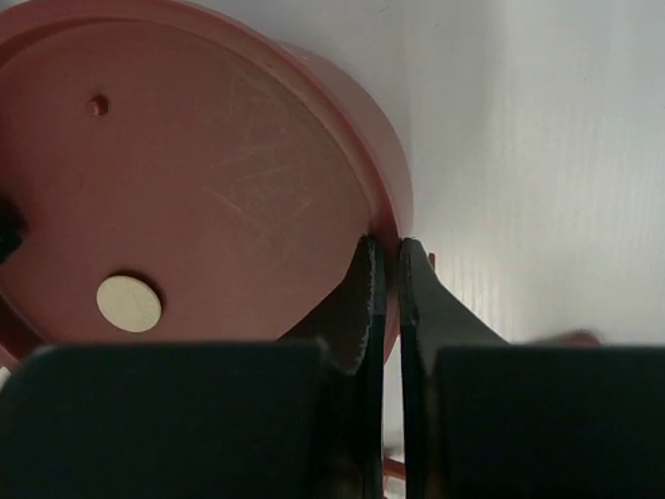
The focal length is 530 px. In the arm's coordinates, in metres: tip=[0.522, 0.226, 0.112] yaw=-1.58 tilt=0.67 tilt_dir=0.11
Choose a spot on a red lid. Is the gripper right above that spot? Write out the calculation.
Red lid: pixel (189, 155)
Where the gripper would land: (417, 180)
Error right in the image ≈ -0.058 m
Error up in the image ≈ 0.026 m
Image right, in the arm's axes = (cos(yaw), sin(yaw)) = (cos(-1.58), sin(-1.58)) = (-0.009, -1.000)
Image up, in the arm's axes = (-sin(yaw), cos(yaw)) = (1.000, -0.009)
Move = error right × image right + error up × image up = -0.058 × (-0.009, -1.000) + 0.026 × (1.000, -0.009) = (0.027, 0.058) m
Target = tip + move = (0.522, 0.226) + (0.027, 0.058) = (0.549, 0.284) m
Length of the move = √(0.027² + 0.058²) = 0.064 m
Lined up (within 0.02 m)? 0.064 ≥ 0.02, so no
